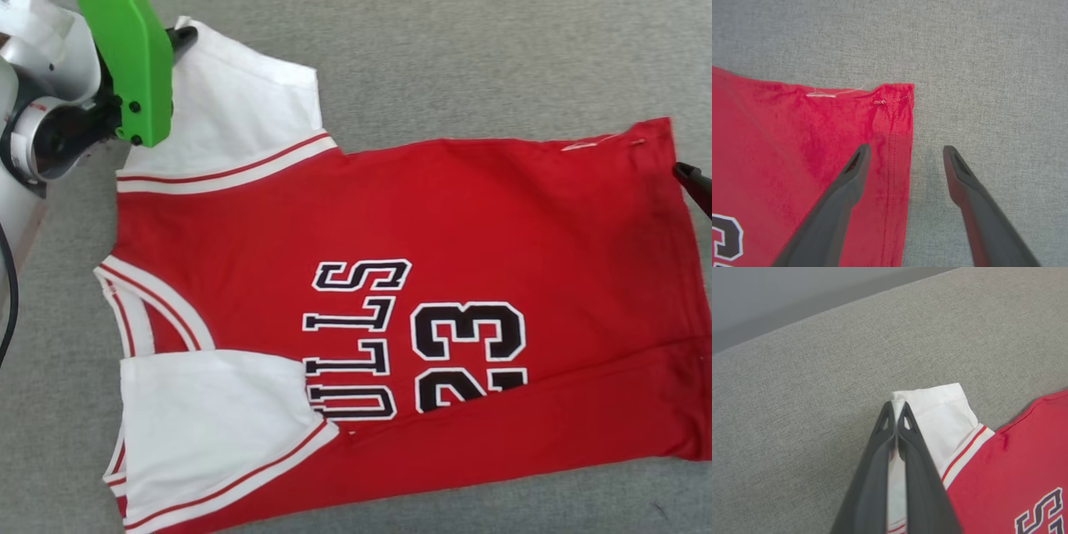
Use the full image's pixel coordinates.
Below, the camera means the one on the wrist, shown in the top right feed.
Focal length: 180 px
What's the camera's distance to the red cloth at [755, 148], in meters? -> Approximately 0.160 m
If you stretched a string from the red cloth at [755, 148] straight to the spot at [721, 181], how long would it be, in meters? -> Approximately 0.042 m
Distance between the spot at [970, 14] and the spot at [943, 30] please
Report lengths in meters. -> Approximately 0.032 m
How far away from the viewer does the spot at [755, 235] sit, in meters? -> Approximately 0.159 m
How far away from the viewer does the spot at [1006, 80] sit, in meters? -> Approximately 0.156 m
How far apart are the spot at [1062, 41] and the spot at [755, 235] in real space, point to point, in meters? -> Approximately 0.333 m
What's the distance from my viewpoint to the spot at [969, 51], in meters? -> Approximately 0.158 m
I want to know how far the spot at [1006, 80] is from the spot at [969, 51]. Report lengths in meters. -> Approximately 0.042 m
